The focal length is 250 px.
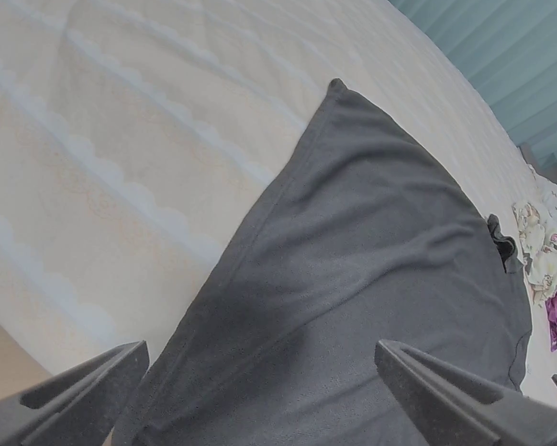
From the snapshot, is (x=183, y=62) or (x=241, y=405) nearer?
(x=241, y=405)

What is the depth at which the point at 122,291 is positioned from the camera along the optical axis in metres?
0.128

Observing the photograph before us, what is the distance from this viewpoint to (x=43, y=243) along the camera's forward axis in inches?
4.42

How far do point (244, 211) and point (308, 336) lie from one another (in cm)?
10.1

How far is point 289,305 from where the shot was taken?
16.8 centimetres

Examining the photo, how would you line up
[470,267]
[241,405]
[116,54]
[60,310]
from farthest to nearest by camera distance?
[470,267] > [116,54] > [241,405] > [60,310]

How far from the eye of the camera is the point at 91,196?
135mm

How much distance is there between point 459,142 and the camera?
1.504 feet

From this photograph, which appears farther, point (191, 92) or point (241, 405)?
point (191, 92)

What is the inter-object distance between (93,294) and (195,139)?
0.436 ft

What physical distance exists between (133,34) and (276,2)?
0.267 m

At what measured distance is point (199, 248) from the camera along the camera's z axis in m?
0.158

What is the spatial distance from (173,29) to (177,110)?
122 mm

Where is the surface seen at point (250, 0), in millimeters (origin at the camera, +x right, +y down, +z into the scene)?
(-36, -338, 299)

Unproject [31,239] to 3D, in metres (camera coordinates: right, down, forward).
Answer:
(-0.150, 0.010, 0.109)

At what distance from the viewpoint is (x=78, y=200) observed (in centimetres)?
13.0

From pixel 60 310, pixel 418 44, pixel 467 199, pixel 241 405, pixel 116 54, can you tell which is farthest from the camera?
pixel 418 44

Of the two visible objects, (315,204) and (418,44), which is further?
(418,44)

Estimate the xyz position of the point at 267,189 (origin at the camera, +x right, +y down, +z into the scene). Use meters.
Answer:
(-0.009, -0.026, 0.194)

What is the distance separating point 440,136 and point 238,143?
409mm

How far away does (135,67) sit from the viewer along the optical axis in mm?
177

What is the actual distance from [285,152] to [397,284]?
0.530 ft

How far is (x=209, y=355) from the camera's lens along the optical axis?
0.441ft
